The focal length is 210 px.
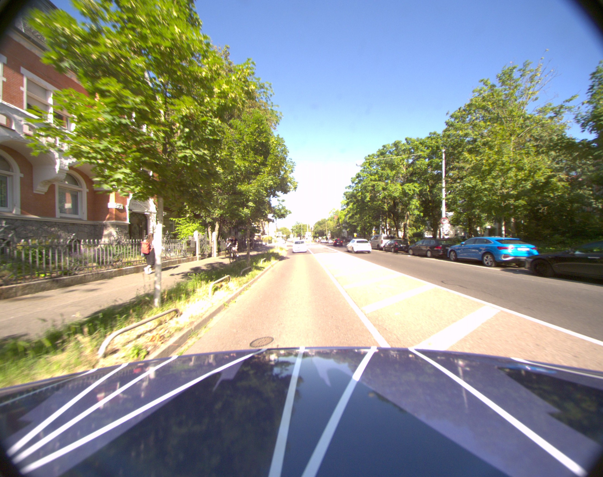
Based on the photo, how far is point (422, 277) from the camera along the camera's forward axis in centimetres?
904

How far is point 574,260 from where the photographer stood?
7.01m

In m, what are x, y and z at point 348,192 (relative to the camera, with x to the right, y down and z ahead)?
(7.30, -7.68, 33.85)

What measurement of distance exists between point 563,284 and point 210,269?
588 inches

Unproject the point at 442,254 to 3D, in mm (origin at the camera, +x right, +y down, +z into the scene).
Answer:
(9857, 960, 14890)

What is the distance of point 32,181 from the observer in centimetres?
1007

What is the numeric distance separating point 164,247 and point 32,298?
550 centimetres

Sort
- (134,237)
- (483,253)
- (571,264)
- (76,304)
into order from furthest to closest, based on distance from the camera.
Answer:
1. (134,237)
2. (483,253)
3. (571,264)
4. (76,304)

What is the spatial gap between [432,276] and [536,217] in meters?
16.0

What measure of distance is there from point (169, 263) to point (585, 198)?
92.4ft

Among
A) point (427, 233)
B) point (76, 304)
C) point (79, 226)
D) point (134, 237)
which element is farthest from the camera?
point (427, 233)

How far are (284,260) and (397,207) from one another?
27463 mm

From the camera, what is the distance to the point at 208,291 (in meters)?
5.39

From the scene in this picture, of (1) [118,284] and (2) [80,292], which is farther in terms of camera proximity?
(1) [118,284]

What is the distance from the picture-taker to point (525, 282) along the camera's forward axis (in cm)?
799

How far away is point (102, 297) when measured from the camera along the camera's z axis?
582 cm

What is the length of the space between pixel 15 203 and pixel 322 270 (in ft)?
47.7

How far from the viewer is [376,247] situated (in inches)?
1081

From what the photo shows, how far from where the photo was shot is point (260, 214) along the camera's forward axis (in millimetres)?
10151

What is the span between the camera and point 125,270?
8668mm

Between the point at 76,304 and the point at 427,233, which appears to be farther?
the point at 427,233

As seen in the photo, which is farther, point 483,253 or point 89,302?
point 483,253

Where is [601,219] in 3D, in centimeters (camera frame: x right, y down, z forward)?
(1910, -135, 1355)
